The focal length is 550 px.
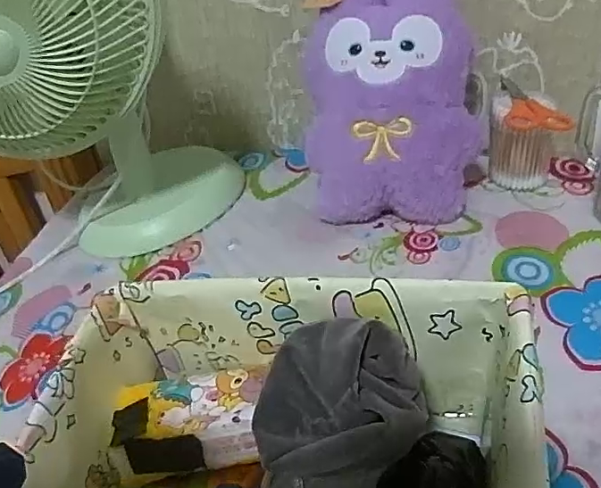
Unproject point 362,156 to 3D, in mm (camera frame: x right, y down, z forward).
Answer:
(44, -66, 411)

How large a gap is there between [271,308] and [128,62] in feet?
0.748

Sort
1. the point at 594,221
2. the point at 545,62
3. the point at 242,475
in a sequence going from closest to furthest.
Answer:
the point at 242,475 < the point at 594,221 < the point at 545,62

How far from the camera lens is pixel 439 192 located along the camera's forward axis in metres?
0.411

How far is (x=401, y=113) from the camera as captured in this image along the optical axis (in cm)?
39.9

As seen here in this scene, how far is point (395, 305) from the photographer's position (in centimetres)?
22.5

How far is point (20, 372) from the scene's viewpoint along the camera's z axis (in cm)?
37.9

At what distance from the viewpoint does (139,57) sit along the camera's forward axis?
364 millimetres

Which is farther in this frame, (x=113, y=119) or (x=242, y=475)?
(x=113, y=119)

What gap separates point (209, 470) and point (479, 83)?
0.396 m

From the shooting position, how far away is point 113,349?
0.252m

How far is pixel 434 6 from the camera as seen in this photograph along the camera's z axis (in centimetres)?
41.0

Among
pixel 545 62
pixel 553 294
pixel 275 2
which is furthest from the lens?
pixel 275 2

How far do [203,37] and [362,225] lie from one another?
27.2 cm

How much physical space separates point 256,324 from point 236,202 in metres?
0.278

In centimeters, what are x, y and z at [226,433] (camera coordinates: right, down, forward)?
(-3.2, 7.4, 21.1)

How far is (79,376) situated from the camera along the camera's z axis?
22.7 cm

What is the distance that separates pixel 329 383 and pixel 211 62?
44.9cm

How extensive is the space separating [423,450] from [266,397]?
0.071 meters

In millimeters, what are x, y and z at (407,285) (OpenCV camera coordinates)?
(44, 17, 222)

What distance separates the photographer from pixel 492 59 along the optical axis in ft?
1.534

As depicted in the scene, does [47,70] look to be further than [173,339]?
Yes

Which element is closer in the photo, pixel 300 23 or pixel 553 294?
pixel 553 294
